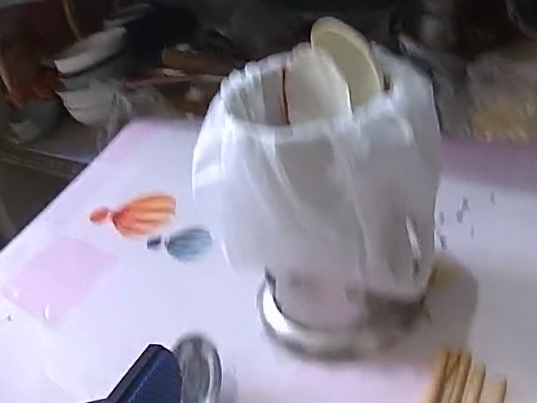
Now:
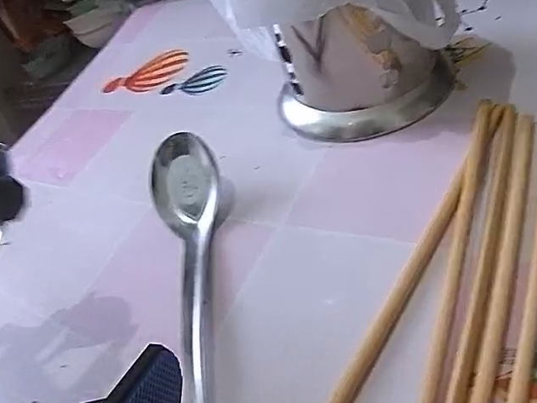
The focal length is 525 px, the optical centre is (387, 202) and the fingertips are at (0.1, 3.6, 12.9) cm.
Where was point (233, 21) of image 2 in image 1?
[226, 258]
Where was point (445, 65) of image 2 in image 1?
[414, 304]
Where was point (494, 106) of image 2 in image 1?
[452, 353]
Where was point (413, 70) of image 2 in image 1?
[384, 307]
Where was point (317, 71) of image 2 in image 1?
[297, 294]
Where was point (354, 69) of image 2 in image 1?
[330, 300]
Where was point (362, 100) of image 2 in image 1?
[334, 324]
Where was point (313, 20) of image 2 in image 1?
[300, 269]
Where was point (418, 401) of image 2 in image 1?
out of view
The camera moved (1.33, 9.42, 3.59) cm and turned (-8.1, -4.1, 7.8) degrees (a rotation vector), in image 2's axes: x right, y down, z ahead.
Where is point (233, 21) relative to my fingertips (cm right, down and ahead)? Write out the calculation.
Match in image 1: (226, 258)
Lens distortion: too large to triangulate
Estimated depth ≈ 26.3 cm
Right of the camera ≈ -8.3 cm
Down from the camera ≈ -9.8 cm
Offset = (right, down, depth) − fingertips = (-8.3, -9.8, 26.3) − (0.1, 3.6, 12.9) = (-8.4, -13.4, 13.4) cm
Would the fingertips close on that exact spot? no
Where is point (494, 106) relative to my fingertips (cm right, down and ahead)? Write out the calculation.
Match in image 1: (452, 353)
Lens distortion: small
With the camera's turn undone = (452, 353) rotated by (8.1, 4.1, -7.8) degrees = (503, 264)
Disparity in y = 264 − 106 = 158 px
Pixels from centre = 264 − 202 = 62 px
Depth = (focal length × move down − pixels from centre × move ahead) ÷ disparity = (525 × 9.42 − 62 × 3.59) ÷ 158 = (4945.5 − 222.58) ÷ 158 = 4722.92 ÷ 158 = 29.9 cm
Right of the camera ≈ 6.2 cm
Down from the camera ≈ -5.6 cm
Offset = (right, down, depth) − fingertips = (6.2, -5.6, 29.9) − (0.1, 3.6, 12.9) = (6.1, -9.2, 17.0) cm
Would the fingertips close on that exact spot? no
